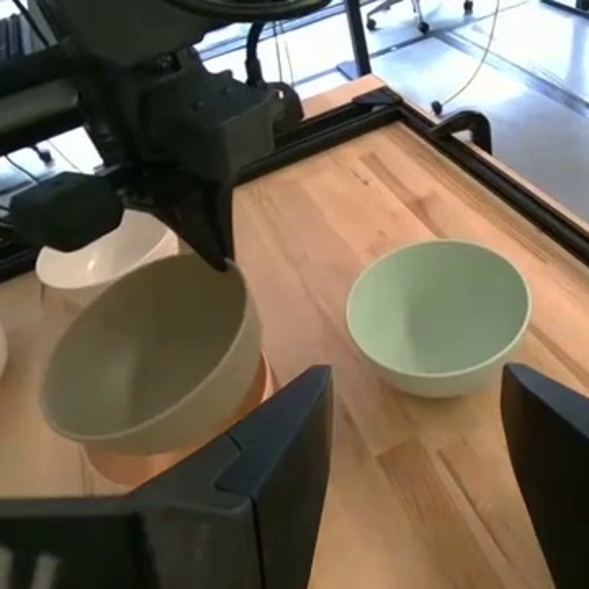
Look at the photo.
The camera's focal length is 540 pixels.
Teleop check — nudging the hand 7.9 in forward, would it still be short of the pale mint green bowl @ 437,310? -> Yes.
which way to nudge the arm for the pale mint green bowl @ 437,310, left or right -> My answer: right.
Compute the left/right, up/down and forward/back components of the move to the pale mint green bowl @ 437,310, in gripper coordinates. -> You'd move 2.0 in to the right, 5.3 in down and 14.7 in forward.
